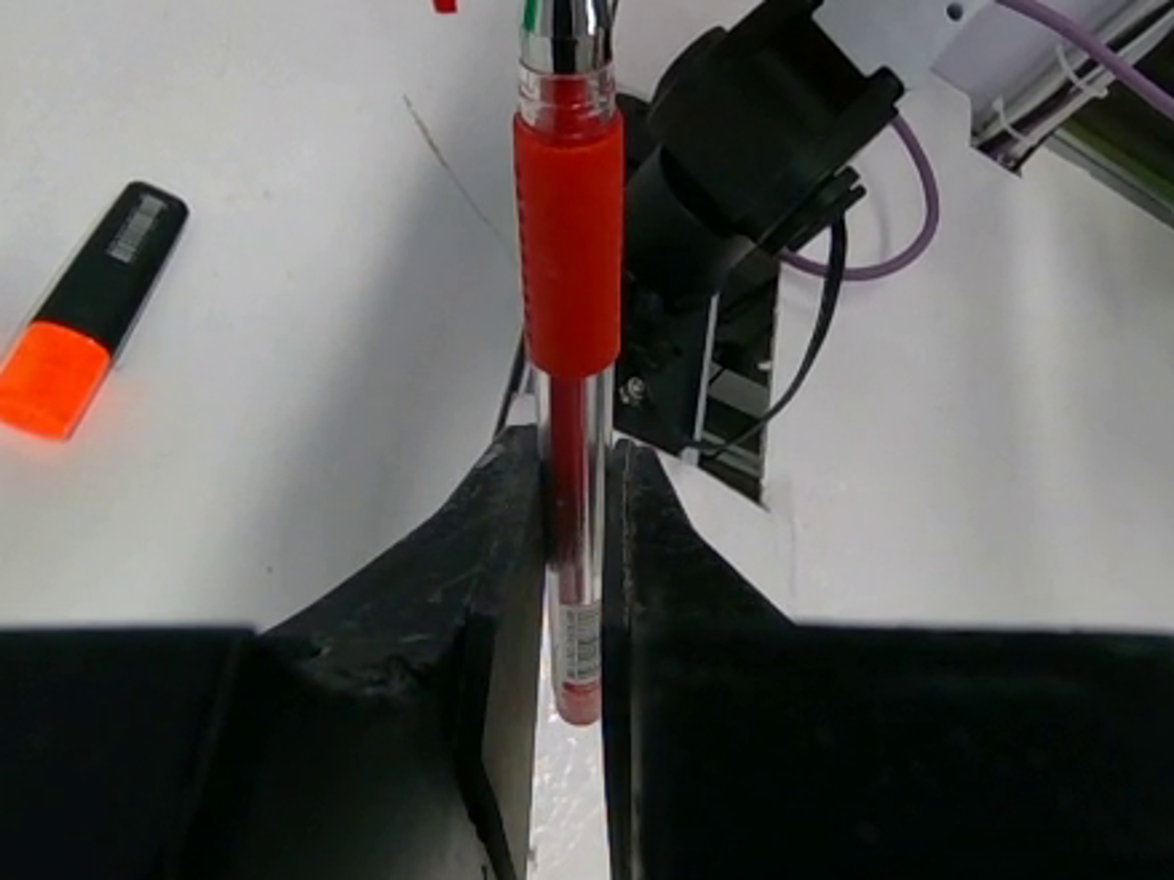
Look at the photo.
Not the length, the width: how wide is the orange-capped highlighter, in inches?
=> 1.0 in
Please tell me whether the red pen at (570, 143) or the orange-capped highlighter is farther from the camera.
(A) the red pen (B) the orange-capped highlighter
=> B
